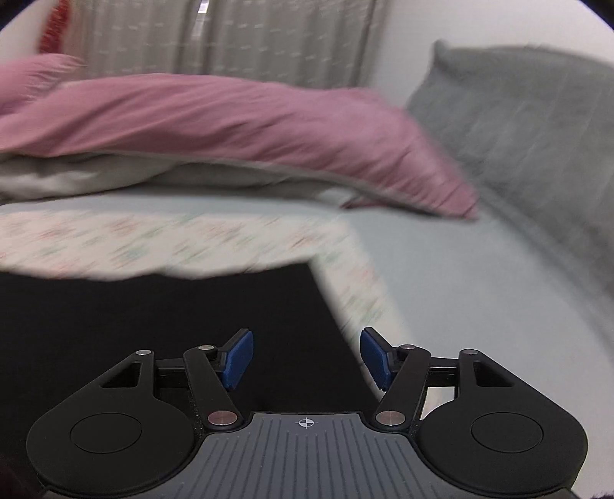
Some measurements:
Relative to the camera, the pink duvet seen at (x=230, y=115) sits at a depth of 39 cm.
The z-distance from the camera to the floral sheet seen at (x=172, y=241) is 31 cm.
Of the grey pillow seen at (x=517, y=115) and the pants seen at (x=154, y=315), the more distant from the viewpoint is the grey pillow.
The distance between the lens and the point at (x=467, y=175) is 80 cm.
